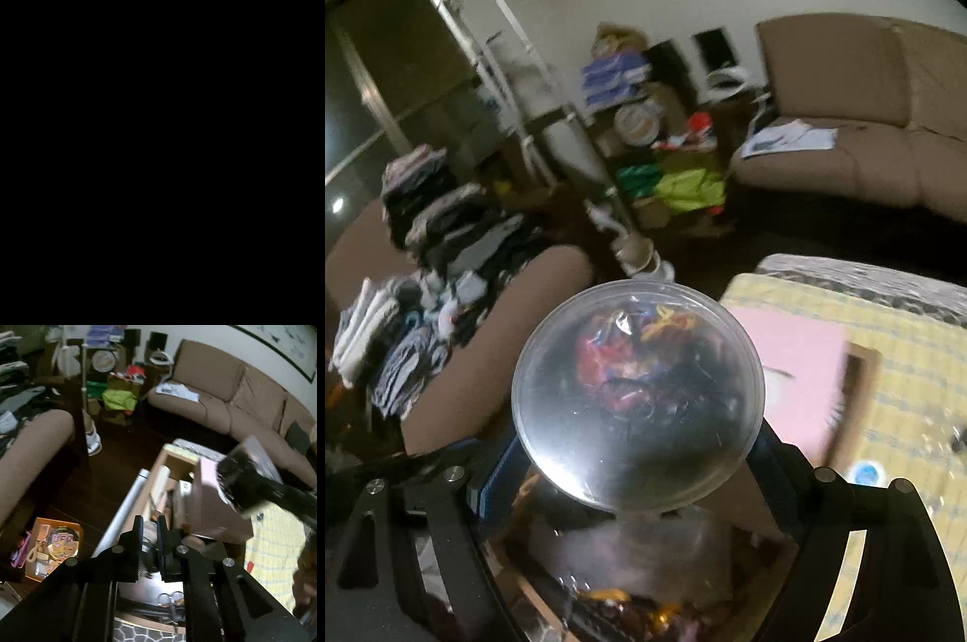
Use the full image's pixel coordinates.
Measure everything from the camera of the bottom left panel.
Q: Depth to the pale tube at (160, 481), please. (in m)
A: Depth: 0.314 m.
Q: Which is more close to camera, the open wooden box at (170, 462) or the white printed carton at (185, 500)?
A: That's the white printed carton.
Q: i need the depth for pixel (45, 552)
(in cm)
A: The camera is 49.2 cm from pixel (45, 552).
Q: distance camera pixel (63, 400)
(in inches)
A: I'd say 20.2 in.
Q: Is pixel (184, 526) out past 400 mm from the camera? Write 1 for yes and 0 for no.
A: 0
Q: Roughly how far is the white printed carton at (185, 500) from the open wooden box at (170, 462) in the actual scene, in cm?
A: 12.8 cm
